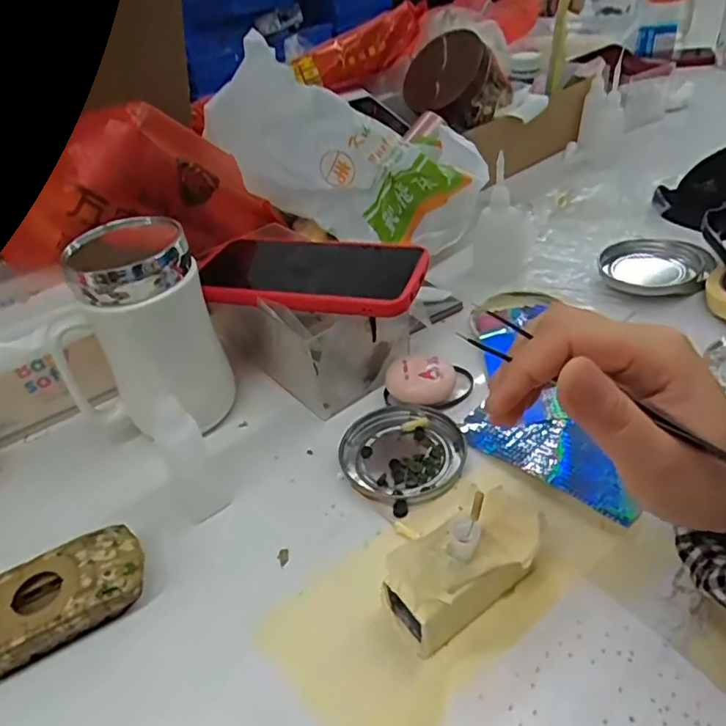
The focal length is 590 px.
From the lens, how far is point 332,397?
16.91 inches

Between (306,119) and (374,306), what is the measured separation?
20.0 cm

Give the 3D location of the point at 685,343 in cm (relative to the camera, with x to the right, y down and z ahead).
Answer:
(12.5, -0.8, 22.9)

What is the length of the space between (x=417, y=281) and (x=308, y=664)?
9.25 inches

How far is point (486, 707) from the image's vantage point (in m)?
0.26

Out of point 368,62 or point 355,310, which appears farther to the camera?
point 368,62

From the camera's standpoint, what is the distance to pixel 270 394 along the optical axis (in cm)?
44.9

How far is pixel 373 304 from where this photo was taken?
378mm

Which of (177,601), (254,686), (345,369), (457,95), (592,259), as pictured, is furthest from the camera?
(457,95)

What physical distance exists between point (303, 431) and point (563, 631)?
20.7 cm

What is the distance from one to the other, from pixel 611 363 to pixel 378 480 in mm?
179

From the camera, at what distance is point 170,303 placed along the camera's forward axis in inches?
14.55

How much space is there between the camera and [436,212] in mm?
541

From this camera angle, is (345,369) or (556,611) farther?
(345,369)

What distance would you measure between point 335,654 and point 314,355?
7.40 inches

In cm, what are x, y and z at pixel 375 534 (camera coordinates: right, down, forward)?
(0.7, 9.7, 33.6)

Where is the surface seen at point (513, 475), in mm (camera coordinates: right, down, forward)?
(91, 68, 357)

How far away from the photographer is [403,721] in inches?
10.21

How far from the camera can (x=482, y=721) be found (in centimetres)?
25.6

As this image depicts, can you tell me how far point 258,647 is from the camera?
29.1cm

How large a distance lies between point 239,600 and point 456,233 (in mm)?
392

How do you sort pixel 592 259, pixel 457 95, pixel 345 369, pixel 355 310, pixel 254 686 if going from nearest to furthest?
1. pixel 254 686
2. pixel 355 310
3. pixel 345 369
4. pixel 592 259
5. pixel 457 95
